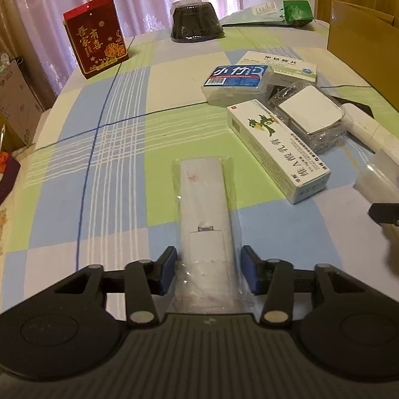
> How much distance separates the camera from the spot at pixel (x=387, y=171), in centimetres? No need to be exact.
16 cm.
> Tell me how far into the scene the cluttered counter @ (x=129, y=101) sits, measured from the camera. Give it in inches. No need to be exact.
12 in.
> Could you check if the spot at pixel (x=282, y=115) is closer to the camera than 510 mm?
Yes.
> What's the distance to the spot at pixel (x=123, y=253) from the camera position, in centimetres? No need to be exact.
18 cm.
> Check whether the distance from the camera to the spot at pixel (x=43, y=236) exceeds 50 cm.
No.
